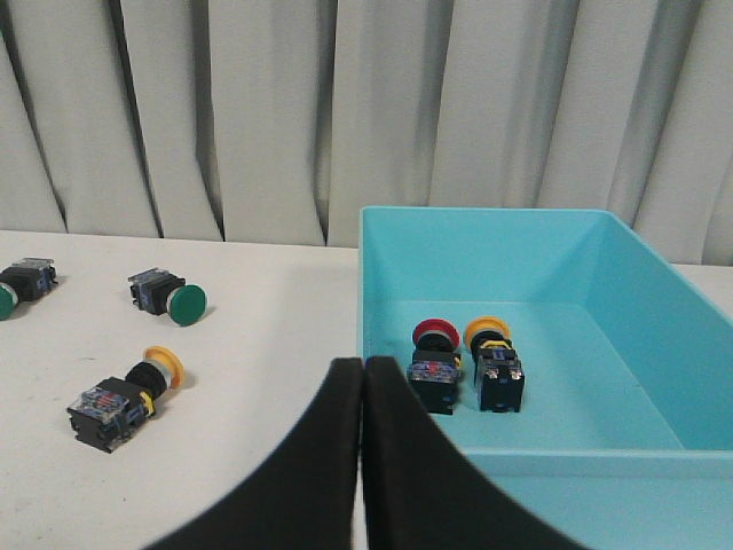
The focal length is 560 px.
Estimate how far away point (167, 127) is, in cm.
61.7
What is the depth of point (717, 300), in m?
0.60
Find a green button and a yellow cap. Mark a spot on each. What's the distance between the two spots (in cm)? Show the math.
Green button: pixel (187, 308), depth ≈ 52.6 cm
Yellow cap: pixel (158, 354), depth ≈ 43.5 cm
Offset across the image ≈ 2.8 cm
Depth offset = 52.6 - 43.5 = 9.1 cm
Straight-line distance = √(offset across the image² + depth offset²) = √(2.8² + 9.1²) = 9.5 cm
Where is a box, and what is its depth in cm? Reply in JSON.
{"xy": [593, 360], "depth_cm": 49.3}
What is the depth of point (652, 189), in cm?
63.2
